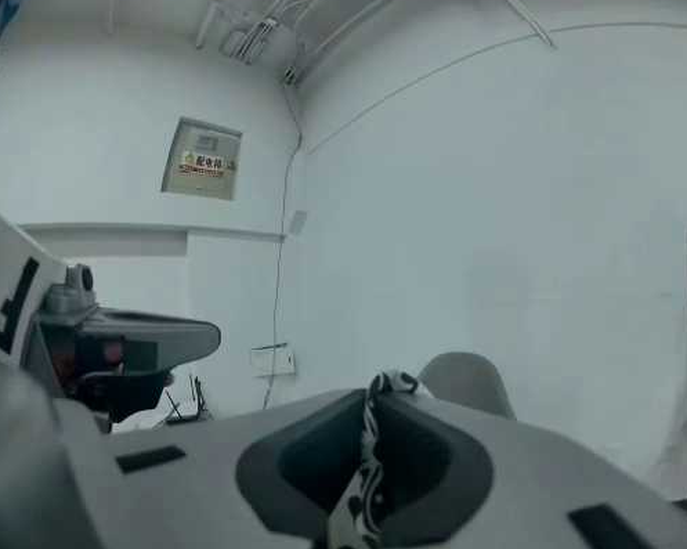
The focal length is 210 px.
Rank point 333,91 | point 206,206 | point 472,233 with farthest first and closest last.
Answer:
point 333,91, point 206,206, point 472,233

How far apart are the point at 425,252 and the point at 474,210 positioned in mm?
275

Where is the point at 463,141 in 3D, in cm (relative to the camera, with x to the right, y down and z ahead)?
(50.5, -58.8, 73.7)

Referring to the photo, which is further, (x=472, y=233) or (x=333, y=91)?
(x=333, y=91)

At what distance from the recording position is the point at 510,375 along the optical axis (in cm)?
58.8

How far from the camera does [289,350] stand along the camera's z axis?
4.761ft

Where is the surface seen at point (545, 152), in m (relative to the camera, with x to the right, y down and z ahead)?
(0.721, -0.465, 0.501)

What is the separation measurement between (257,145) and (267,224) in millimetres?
651

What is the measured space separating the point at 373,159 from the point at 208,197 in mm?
1071

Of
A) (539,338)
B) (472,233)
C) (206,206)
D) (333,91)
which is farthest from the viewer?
(333,91)

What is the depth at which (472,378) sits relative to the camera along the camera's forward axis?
61.5cm

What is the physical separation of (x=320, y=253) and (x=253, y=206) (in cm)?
58.4

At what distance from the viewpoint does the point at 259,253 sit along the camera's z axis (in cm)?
145.3

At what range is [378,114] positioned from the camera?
42.66 inches

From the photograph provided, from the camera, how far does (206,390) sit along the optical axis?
111.7 centimetres

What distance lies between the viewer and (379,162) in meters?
1.076

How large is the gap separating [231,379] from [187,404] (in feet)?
1.064

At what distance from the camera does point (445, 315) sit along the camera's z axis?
0.801m

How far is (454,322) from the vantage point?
0.772m

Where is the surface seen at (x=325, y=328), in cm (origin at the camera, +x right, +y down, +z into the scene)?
(-12.5, 36.3, 138.5)

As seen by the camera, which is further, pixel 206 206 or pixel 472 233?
pixel 206 206

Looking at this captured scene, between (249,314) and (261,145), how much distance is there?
4.189 ft

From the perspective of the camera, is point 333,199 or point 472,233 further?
point 333,199
